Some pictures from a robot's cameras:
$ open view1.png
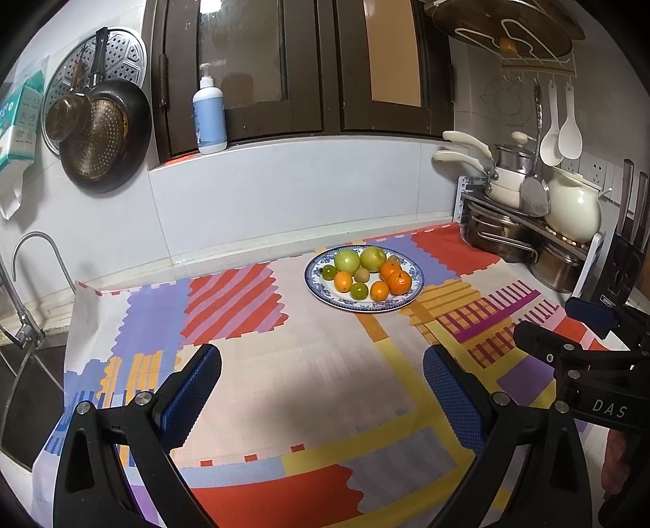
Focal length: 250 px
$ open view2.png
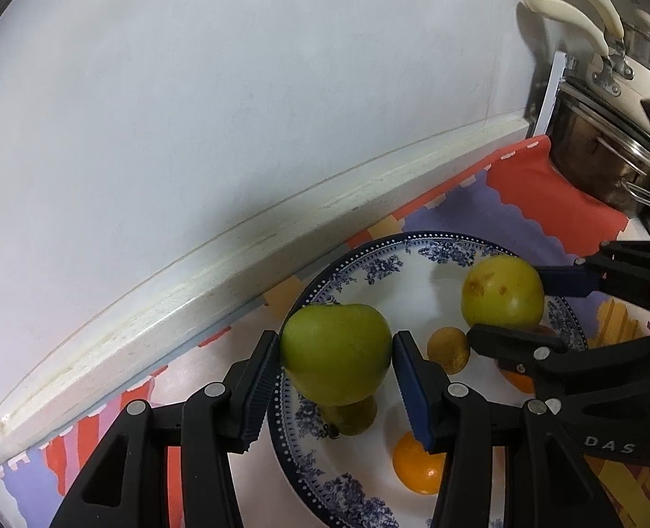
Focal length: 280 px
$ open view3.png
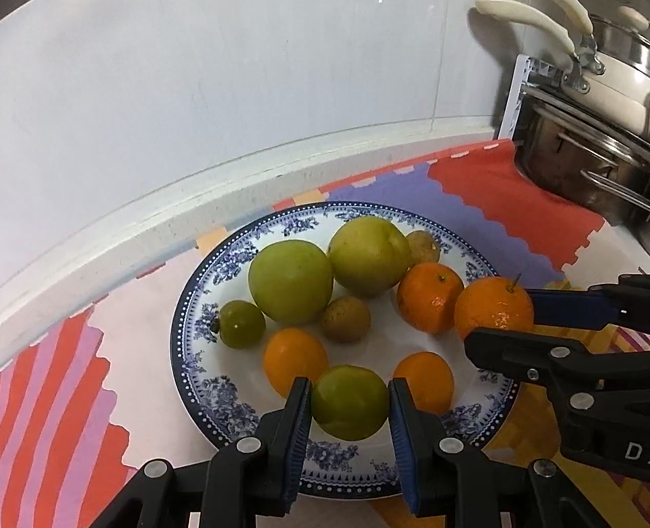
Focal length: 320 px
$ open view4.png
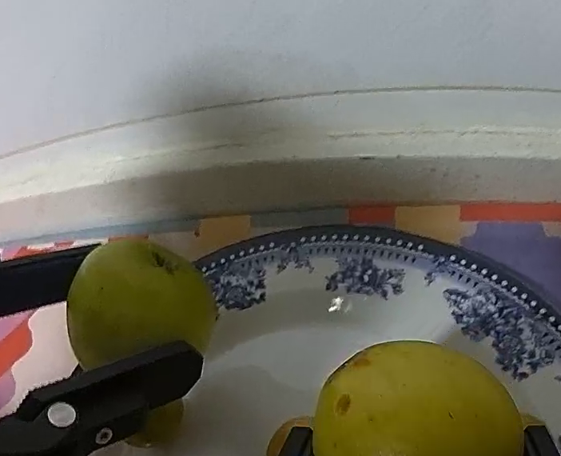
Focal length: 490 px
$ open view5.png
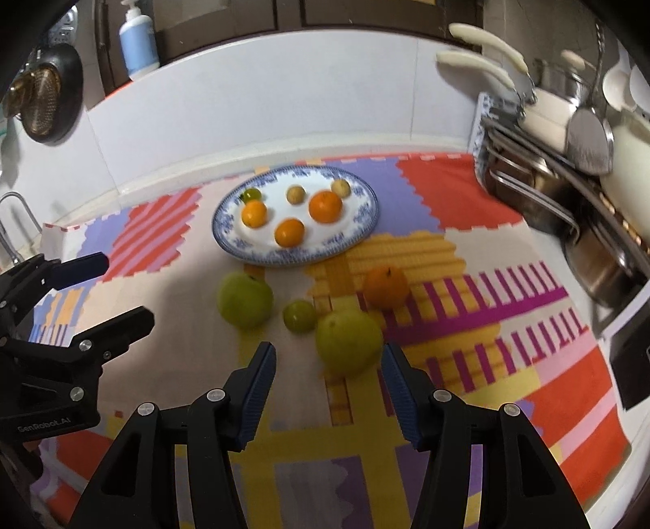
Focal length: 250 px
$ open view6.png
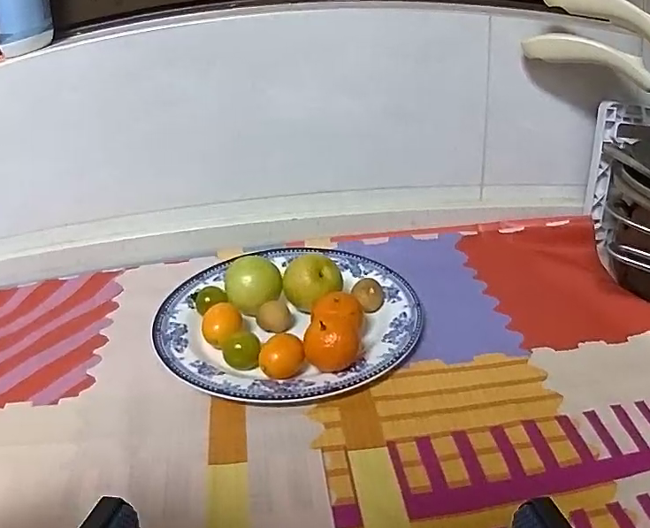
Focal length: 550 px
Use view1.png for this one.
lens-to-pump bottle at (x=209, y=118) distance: 36cm
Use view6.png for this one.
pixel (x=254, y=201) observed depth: 55cm
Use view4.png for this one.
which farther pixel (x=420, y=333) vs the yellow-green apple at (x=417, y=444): pixel (x=420, y=333)
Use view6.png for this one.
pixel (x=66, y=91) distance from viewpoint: 47cm
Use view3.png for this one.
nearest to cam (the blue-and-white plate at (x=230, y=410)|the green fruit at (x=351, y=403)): the green fruit
